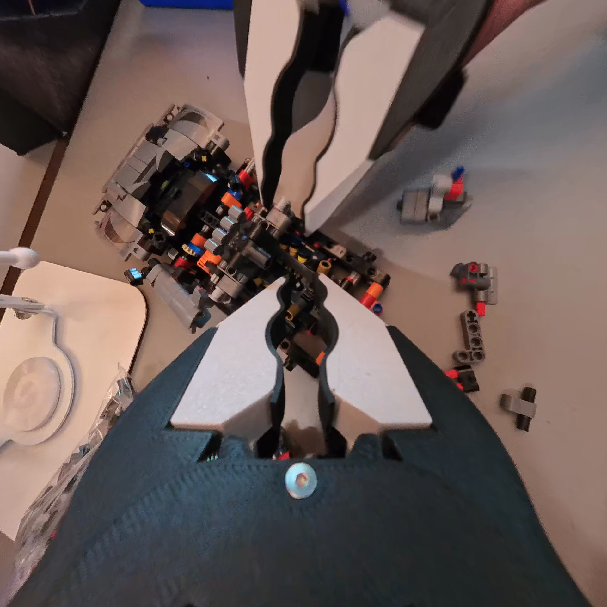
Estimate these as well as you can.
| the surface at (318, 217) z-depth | 14.8 centimeters. |
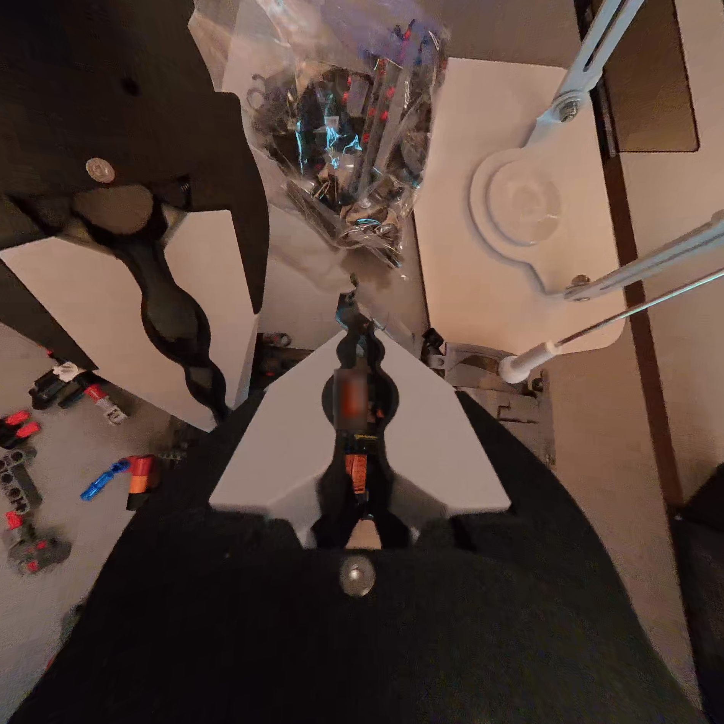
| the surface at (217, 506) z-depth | 6.3 centimeters. |
